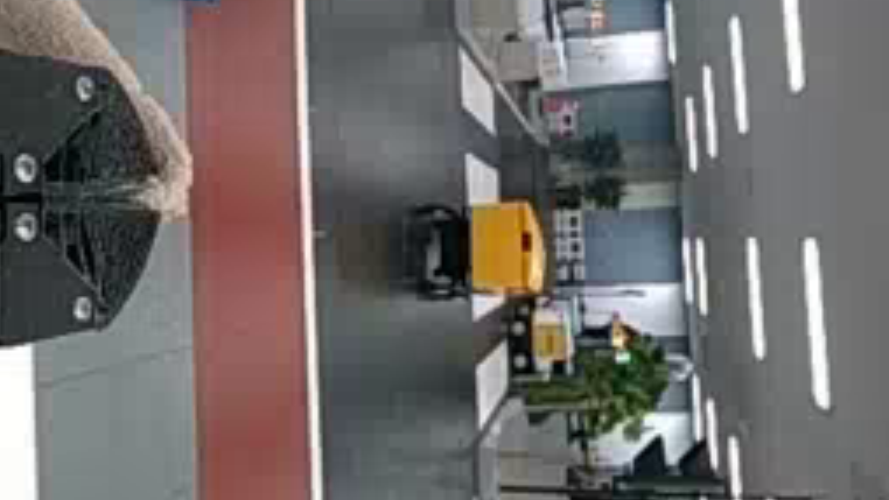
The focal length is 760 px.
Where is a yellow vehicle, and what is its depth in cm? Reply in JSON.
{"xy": [481, 246], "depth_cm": 465.2}
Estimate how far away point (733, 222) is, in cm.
896.3
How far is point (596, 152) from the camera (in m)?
13.444
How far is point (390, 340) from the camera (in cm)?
410.5
